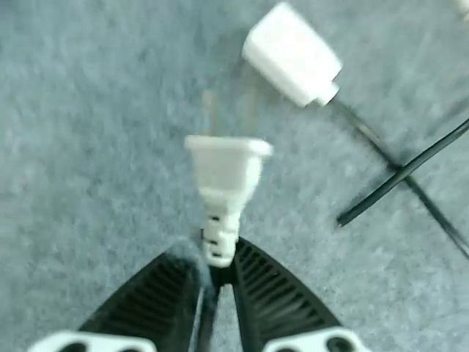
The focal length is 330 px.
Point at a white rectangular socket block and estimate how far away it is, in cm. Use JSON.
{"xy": [282, 47], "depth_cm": 17.0}
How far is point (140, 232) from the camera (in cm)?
16.4
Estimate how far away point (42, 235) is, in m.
0.156
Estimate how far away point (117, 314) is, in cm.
8.2
